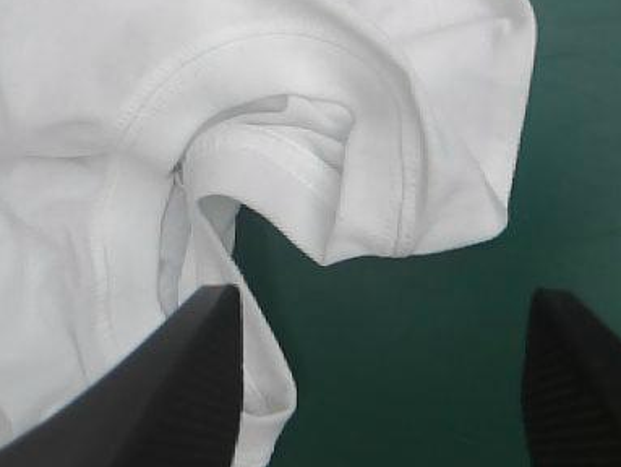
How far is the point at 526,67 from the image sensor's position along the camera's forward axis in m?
0.244

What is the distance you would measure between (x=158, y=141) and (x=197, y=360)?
0.545ft

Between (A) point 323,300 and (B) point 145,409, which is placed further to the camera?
(A) point 323,300

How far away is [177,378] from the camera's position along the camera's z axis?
0.094 m

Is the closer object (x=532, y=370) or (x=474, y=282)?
(x=532, y=370)

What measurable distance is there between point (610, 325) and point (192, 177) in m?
0.143

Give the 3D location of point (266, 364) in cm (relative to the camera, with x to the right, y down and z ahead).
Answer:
(-1.4, 4.4, 28.1)

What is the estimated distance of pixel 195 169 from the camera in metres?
0.248

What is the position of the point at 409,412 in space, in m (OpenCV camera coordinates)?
(0.034, 0.061, 0.283)

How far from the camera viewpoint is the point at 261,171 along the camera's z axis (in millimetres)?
244

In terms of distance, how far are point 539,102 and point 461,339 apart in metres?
0.084

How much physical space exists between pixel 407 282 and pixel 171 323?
0.173 m

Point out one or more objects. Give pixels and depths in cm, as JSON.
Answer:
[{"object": "sleeve", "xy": [417, 93], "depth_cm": 23.8}]

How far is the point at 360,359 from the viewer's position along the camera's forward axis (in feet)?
0.926

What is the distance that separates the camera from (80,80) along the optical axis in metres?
0.252

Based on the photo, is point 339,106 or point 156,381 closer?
point 156,381

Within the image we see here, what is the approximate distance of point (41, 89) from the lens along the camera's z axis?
0.841ft

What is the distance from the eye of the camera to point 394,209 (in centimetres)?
23.9
